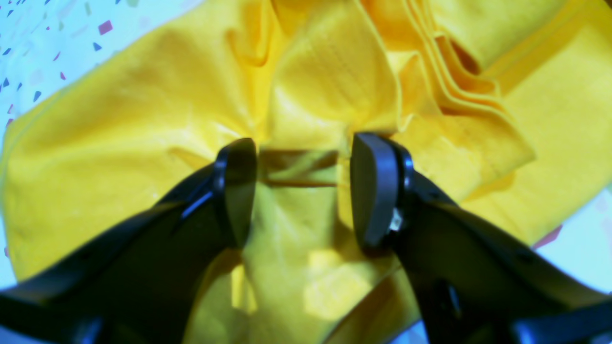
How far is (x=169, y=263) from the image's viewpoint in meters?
0.069

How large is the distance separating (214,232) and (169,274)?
0.020m

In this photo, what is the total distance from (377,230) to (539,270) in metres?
0.039

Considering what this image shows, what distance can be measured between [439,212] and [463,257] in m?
0.012

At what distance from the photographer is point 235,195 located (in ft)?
0.299

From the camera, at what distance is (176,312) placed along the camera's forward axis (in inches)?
2.88

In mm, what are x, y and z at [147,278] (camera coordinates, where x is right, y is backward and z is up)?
(-40, -63, -25)

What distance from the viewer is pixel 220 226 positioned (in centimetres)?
8.8

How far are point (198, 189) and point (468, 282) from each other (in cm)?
7.8

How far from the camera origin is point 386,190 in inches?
3.05

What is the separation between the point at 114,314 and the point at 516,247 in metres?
0.089

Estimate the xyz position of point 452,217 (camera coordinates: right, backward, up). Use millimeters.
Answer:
(36, -67, -11)

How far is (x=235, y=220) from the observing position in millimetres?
91

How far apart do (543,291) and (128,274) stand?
8.3 cm

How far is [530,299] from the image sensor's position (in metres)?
0.048

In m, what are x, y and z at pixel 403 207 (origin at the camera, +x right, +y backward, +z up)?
(0.028, -0.080, -0.010)

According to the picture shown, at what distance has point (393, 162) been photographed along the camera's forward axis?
7.9 centimetres

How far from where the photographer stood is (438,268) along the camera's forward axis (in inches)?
2.80
